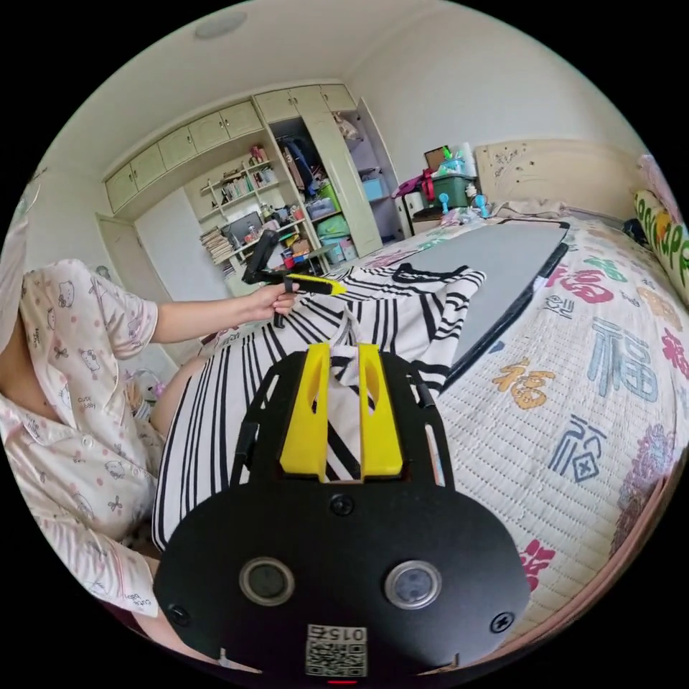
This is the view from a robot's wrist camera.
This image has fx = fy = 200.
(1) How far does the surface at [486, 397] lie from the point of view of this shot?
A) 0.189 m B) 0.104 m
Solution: A)
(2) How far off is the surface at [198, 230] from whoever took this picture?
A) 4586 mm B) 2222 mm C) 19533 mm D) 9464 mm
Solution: B)
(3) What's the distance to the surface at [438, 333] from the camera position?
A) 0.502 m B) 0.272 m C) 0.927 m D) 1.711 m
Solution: B)
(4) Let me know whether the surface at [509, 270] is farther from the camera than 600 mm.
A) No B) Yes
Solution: A)
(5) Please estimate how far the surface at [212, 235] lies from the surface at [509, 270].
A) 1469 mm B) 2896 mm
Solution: B)
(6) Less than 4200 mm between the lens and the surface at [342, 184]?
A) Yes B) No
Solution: A)
